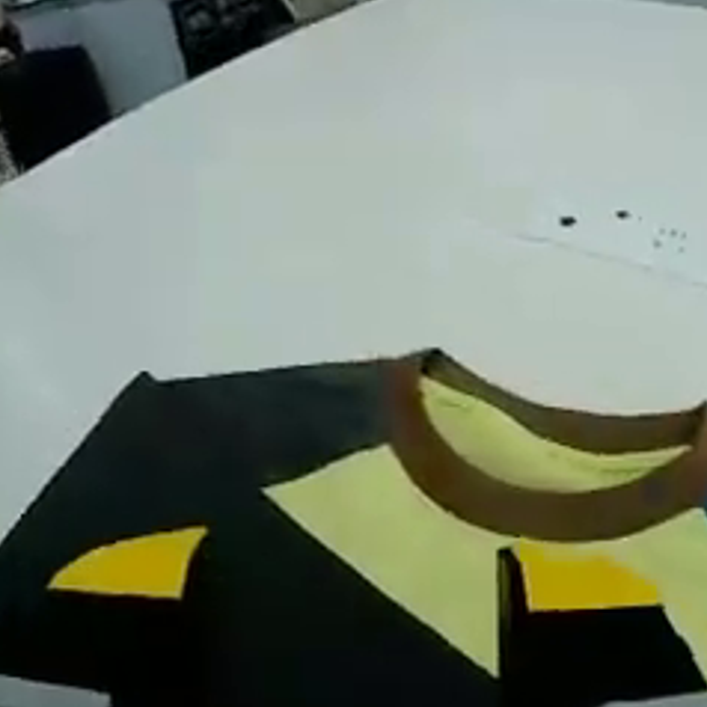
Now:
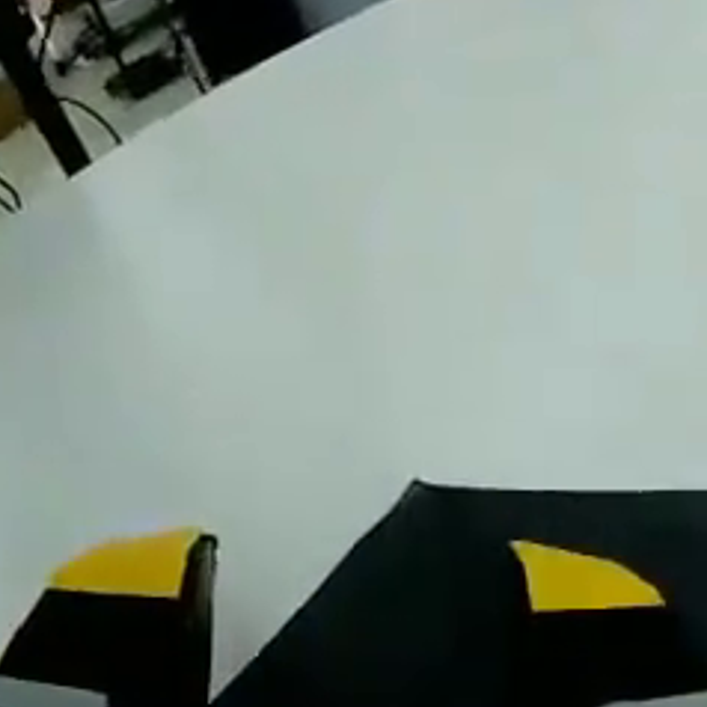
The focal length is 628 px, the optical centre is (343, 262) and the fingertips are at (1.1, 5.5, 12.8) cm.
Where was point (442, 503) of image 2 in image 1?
[165, 390]
